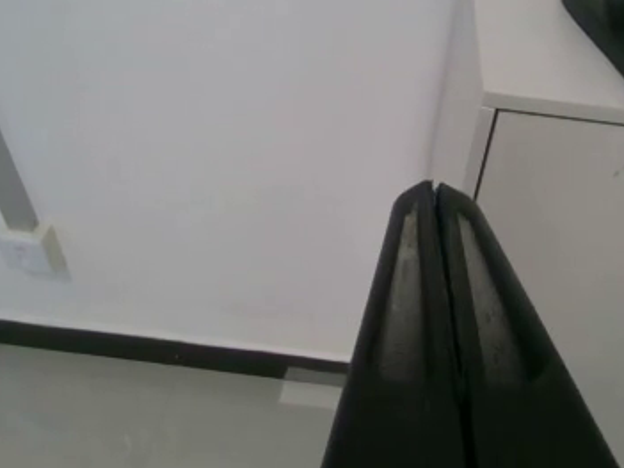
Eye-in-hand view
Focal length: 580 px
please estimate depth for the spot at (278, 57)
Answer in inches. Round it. ~25 inches
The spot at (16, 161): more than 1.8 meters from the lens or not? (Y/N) N
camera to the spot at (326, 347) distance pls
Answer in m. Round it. ~0.98 meters
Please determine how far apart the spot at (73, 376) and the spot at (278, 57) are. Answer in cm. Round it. ~70 centimeters
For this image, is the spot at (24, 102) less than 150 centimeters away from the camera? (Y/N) Y
